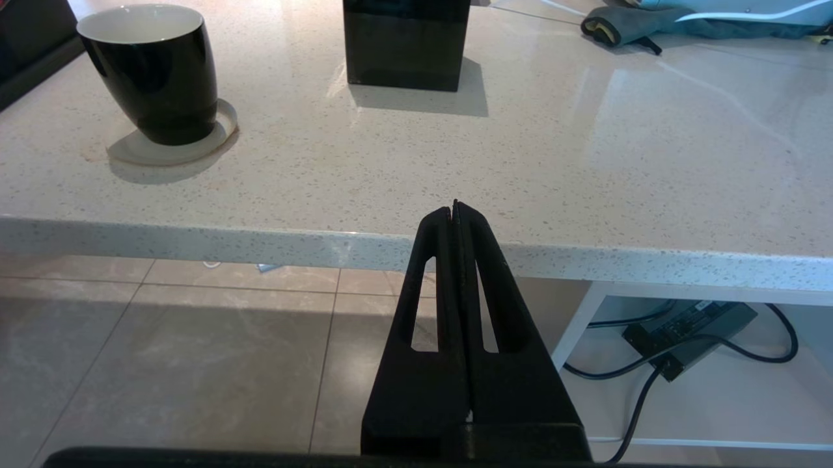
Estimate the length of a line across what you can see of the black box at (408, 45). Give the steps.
Actual size ≈ 12.4 cm
Endpoints: (345, 45), (463, 45)
Size in the image = 463 - 345 = 118 px
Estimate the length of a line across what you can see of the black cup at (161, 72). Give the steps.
Actual size ≈ 8.3 cm
Endpoints: (106, 86), (212, 60)
Size in the image = √((212 - 106)² + (86 - 60)²) = 109 px
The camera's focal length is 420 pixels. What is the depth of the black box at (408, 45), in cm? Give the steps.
Depth = focal length × actual size / size in the image = 420 × 12.4 / 118 = 44.1 cm
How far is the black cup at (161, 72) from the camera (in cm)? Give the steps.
Depth = focal length × actual size / size in the image = 420 × 8.3 / 109 = 32.0 cm
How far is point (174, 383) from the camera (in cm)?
111.0
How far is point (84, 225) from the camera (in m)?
0.298
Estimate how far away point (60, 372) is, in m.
1.123
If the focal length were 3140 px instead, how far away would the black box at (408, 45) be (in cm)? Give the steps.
Depth = focal length × actual size / size in the image = 3140 × 12.4 / 118 = 330.0 cm
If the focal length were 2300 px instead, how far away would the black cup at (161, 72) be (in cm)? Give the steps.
Depth = focal length × actual size / size in the image = 2300 × 8.3 / 109 = 175.1 cm
